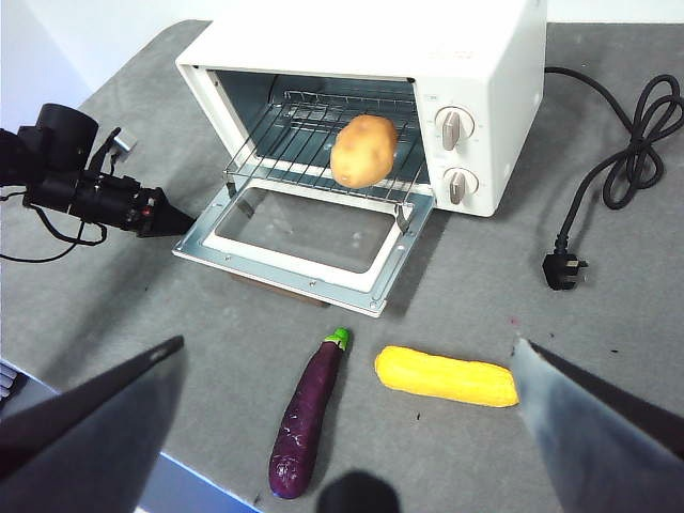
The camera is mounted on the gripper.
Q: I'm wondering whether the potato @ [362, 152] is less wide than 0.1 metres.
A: Yes.
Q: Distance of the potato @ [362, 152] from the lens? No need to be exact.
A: 48 centimetres.
